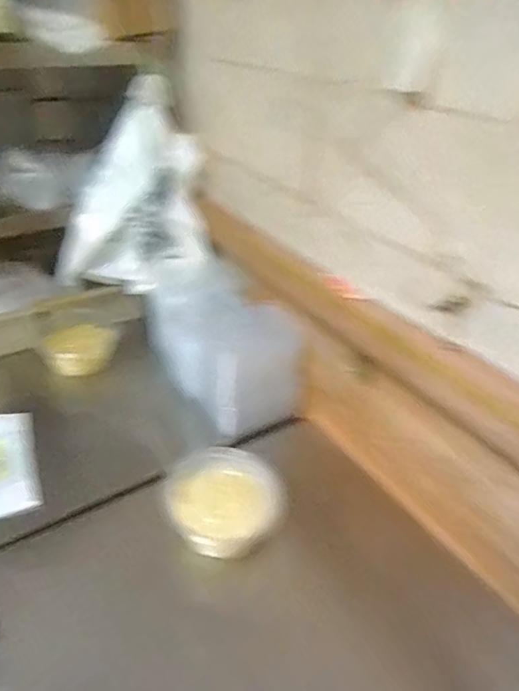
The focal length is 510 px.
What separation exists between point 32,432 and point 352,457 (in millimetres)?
587

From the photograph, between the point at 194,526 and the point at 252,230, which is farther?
the point at 252,230

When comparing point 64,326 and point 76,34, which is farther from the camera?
point 64,326

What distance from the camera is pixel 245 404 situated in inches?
34.94

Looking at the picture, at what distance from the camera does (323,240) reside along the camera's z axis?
81.4 centimetres

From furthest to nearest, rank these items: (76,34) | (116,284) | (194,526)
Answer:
(116,284) > (76,34) > (194,526)

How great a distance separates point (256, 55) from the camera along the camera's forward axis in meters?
0.83

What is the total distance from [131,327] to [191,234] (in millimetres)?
305

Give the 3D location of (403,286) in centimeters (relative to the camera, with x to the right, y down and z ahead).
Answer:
(20.0, -8.3, 71.9)

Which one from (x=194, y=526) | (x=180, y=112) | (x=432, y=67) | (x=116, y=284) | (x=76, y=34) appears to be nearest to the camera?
(x=432, y=67)

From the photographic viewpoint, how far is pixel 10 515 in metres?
0.75

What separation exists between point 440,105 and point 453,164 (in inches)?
2.60

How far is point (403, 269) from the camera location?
0.71m

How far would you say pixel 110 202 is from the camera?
3.346 feet

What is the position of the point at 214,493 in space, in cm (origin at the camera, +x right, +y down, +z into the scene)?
(-6.7, 21.8, 74.9)

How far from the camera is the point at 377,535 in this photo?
2.895 feet

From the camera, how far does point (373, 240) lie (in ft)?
2.43

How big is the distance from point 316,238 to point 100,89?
2.362 feet

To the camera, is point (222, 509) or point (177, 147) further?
point (177, 147)

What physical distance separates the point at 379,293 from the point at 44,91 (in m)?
0.90

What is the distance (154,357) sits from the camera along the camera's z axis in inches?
44.57

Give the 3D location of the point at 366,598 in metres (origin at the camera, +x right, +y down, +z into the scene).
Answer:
(0.177, 0.422, 0.861)

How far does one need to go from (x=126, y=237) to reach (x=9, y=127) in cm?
45.7
